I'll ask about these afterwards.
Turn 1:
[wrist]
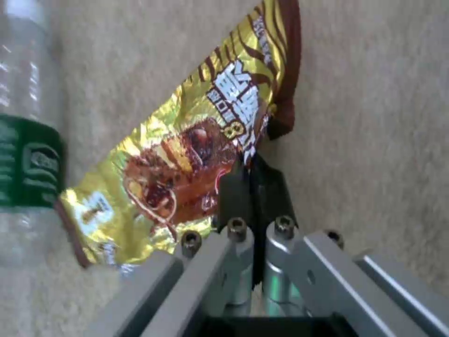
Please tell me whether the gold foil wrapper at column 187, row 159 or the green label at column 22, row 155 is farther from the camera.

green label

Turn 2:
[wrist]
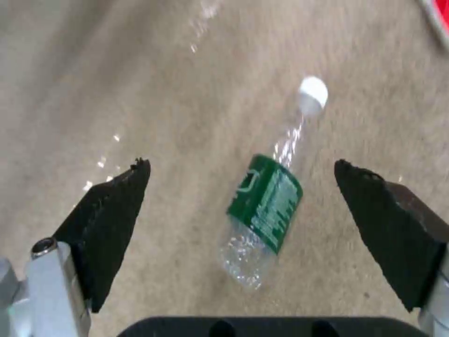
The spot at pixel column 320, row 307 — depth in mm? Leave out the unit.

238

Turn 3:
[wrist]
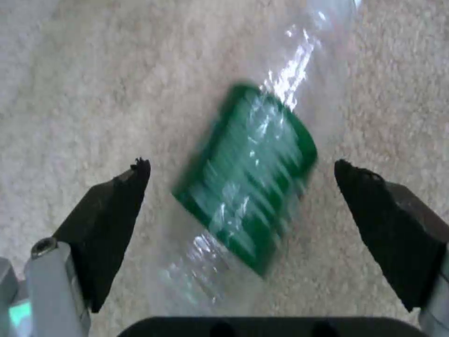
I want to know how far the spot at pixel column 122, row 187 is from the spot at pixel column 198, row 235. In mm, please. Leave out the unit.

74

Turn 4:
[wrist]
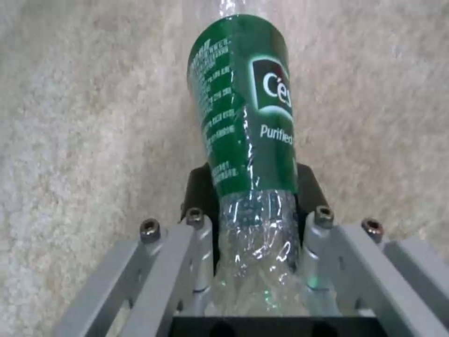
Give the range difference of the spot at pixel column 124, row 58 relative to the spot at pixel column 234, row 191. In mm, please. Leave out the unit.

69

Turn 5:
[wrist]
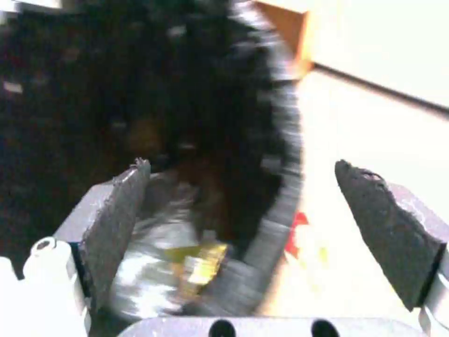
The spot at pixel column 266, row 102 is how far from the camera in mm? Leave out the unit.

201

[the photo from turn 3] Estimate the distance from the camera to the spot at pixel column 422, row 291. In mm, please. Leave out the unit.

74

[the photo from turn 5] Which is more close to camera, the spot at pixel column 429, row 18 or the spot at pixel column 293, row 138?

spot at pixel column 293, row 138

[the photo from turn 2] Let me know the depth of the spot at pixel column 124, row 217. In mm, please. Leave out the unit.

97

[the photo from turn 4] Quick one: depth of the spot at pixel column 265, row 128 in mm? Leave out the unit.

99

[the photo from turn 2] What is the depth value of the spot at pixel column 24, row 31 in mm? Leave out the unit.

421

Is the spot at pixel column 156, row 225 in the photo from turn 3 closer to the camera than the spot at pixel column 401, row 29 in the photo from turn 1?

no

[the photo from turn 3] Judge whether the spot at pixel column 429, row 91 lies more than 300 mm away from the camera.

no

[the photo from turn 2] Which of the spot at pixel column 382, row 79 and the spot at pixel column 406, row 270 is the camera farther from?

spot at pixel column 382, row 79

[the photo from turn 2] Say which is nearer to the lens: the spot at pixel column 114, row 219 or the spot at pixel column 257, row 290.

spot at pixel column 114, row 219

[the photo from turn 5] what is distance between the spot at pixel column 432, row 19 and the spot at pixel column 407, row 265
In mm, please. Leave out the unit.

1467

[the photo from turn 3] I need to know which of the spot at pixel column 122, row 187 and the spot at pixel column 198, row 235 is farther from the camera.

spot at pixel column 198, row 235

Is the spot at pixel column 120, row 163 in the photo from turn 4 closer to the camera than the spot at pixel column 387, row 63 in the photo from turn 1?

no

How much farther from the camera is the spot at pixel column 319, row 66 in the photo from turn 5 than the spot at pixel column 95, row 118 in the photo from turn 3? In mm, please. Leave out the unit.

1166

